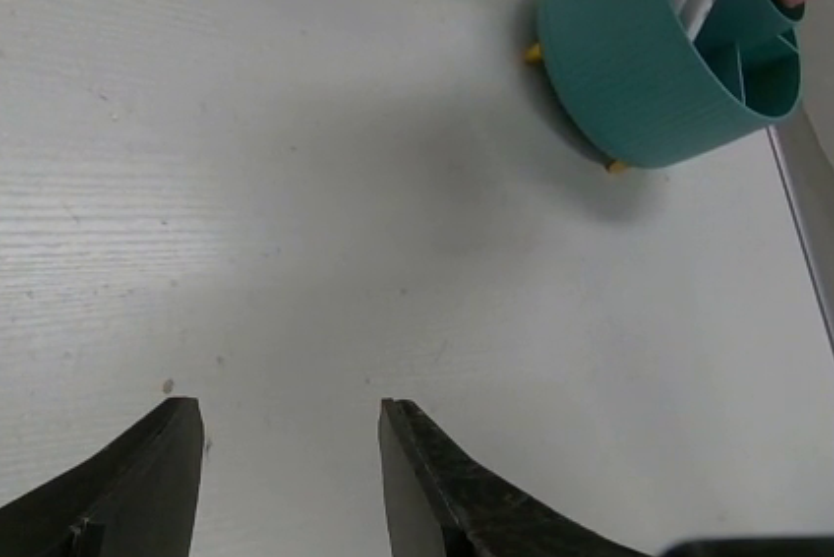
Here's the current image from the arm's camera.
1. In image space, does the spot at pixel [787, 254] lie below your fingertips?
No.
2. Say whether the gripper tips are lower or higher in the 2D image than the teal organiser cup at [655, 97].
Lower.
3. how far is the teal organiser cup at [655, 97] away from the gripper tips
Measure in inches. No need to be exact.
~14 inches.
